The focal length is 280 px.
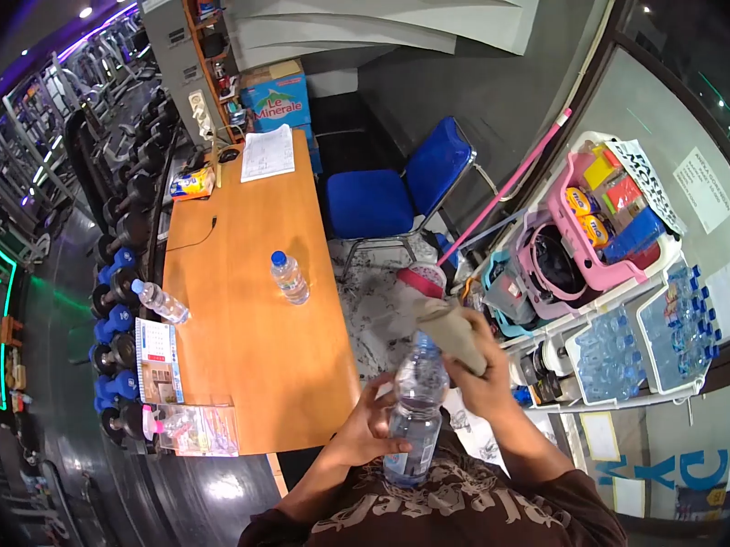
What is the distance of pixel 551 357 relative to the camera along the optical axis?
90.6cm

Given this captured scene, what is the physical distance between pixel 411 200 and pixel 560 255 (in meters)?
0.76

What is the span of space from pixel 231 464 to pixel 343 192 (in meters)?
1.69

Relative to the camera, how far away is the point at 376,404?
0.36 m

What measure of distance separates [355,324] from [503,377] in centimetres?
138.0

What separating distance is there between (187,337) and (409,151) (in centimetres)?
206.9

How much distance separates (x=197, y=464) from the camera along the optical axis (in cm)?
122.8

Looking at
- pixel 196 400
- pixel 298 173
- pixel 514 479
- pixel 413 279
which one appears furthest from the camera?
pixel 413 279

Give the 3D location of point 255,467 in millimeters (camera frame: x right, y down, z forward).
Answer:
(-648, 1127, 1263)

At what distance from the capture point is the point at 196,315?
76.7cm

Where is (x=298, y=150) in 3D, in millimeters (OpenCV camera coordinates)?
(-278, -516, 1078)

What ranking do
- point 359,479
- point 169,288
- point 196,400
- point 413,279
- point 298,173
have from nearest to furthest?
1. point 359,479
2. point 196,400
3. point 169,288
4. point 298,173
5. point 413,279

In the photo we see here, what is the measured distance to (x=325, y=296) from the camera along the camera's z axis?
798 millimetres

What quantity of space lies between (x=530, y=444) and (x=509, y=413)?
7.5 centimetres

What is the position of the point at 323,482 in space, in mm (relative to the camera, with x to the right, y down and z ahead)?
(-61, 298, 318)

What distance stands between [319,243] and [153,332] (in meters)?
0.61

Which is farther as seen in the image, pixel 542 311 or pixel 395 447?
pixel 542 311

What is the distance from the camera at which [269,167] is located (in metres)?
1.05

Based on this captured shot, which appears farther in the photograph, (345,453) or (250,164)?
(250,164)

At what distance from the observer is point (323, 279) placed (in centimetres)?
81.8

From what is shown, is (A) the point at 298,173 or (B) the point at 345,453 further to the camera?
(A) the point at 298,173

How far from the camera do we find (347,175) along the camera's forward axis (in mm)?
1432

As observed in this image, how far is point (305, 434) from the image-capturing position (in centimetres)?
61.7
